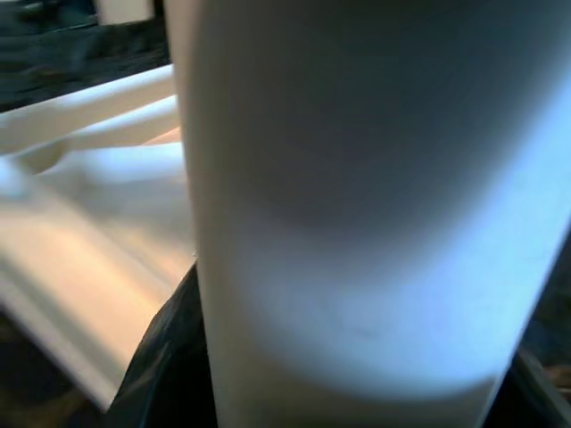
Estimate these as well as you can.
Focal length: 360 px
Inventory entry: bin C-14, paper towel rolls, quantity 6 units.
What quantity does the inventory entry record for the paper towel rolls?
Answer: 6 units
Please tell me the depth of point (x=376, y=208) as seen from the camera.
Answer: around 4.5 cm
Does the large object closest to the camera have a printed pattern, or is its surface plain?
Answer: Its surface appears plain and smooth, with no printed pattern.
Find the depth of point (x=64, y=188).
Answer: around 21.1 cm
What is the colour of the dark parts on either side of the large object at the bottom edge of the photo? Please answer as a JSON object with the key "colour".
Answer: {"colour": "black"}
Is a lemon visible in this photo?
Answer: No, there is no lemon visible in this photo.
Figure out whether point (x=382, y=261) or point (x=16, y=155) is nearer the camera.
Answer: point (x=382, y=261)
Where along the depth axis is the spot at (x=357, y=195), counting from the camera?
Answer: around 4.5 cm
